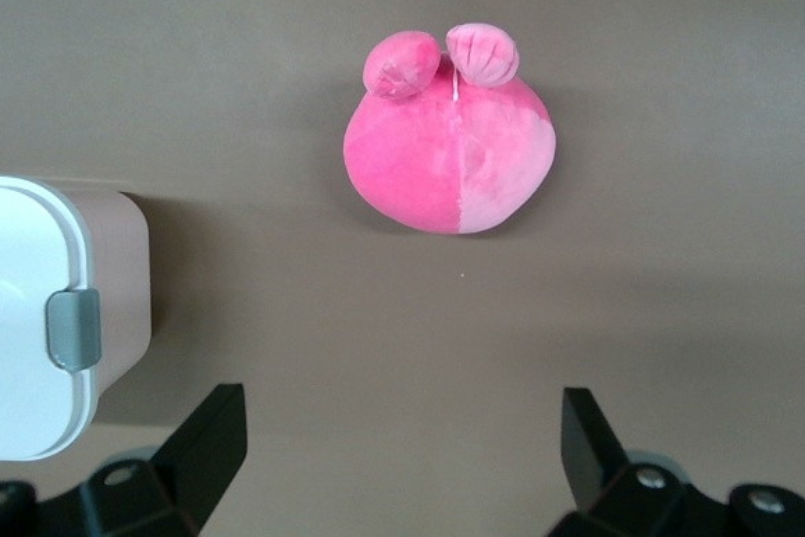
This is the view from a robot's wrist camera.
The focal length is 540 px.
I need to point straight at the toy. How much left/right, how much up/down? Measure in cm.
1.7 cm right and 7.9 cm up, then it's aligned.
Is the lid leftward or rightward of the gripper?
Left!
